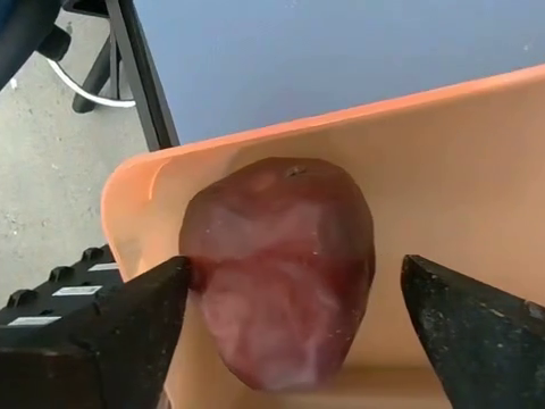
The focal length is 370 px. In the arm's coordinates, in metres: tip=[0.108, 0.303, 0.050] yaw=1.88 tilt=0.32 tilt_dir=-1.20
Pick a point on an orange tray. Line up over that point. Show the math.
Orange tray: at (484, 170)
Spot straight below the gripper: (293, 268)
Offset right in the picture ≈ 0.058 m
Offset up in the picture ≈ 0.020 m
Picture right, in the arm's axes = (cos(yaw), sin(yaw)) = (cos(1.88), sin(1.88)) = (-0.304, 0.953)
Picture up, in the arm's axes = (-sin(yaw), cos(yaw)) = (-0.953, -0.304)
Move = offset right × picture right + offset up × picture up = 0.058 × (-0.304, 0.953) + 0.020 × (-0.953, -0.304) = (-0.037, 0.049) m
Goal = tip + move = (0.108, 0.303) + (-0.037, 0.049) = (0.071, 0.352) m
Distance to move = √((-0.037)² + 0.049²) = 0.061 m
Lined up already (within 0.02 m)? 0.061 ≥ 0.02, so no
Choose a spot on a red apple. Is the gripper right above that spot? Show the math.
Red apple: at (279, 283)
Spot straight below the gripper: (293, 268)
Offset right in the picture ≈ 0.000 m
Offset up in the picture ≈ 0.006 m (measured parallel to the ground, though from here the point appears below the landing spot)
Picture right, in the arm's axes = (cos(yaw), sin(yaw)) = (cos(1.88), sin(1.88)) = (-0.304, 0.953)
Picture up, in the arm's axes = (-sin(yaw), cos(yaw)) = (-0.953, -0.304)
Move = offset right × picture right + offset up × picture up = 0.000 × (-0.304, 0.953) + 0.006 × (-0.953, -0.304) = (-0.006, -0.002) m
Goal = tip + move = (0.108, 0.303) + (-0.006, -0.002) = (0.102, 0.301) m
Distance to move = √((-0.006)² + (-0.002)²) = 0.006 m
Lined up (within 0.02 m)? 0.006 < 0.02, so yes
